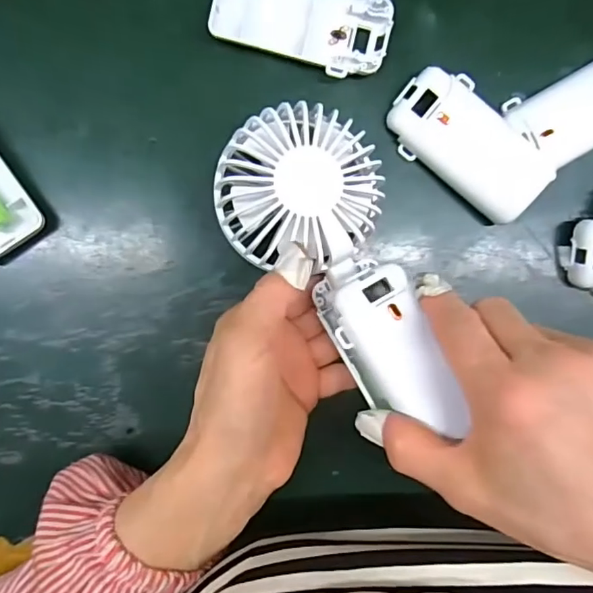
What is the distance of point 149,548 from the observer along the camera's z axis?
0.745 feet

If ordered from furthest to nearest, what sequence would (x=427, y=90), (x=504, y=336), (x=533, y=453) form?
(x=427, y=90), (x=504, y=336), (x=533, y=453)

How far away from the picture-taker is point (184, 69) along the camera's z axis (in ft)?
0.935

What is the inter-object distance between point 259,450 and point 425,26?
0.812 ft

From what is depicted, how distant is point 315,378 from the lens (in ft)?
0.910

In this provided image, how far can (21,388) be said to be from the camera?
0.956ft

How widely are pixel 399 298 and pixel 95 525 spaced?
175mm

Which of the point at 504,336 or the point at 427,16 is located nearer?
the point at 504,336

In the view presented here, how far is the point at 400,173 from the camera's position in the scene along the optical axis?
0.299m

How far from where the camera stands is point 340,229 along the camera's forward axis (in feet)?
0.833

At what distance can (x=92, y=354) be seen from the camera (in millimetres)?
293

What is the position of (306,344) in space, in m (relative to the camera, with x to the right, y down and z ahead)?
(0.006, 0.025, 0.276)

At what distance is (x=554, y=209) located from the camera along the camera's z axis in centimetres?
31.1

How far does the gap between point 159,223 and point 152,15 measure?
0.113 meters

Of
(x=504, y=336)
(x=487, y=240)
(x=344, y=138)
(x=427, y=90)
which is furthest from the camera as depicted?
(x=487, y=240)

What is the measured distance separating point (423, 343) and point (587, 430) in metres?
0.074

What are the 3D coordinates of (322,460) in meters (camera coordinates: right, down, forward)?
(0.016, 0.099, 0.310)

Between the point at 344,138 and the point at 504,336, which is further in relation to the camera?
the point at 344,138

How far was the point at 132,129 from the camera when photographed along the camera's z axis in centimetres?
28.2

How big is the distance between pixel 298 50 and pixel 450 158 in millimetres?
103

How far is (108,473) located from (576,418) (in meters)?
0.218

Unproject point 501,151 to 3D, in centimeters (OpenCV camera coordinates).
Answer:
(11.4, -8.1, 28.7)

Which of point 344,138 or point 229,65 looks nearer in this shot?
point 344,138
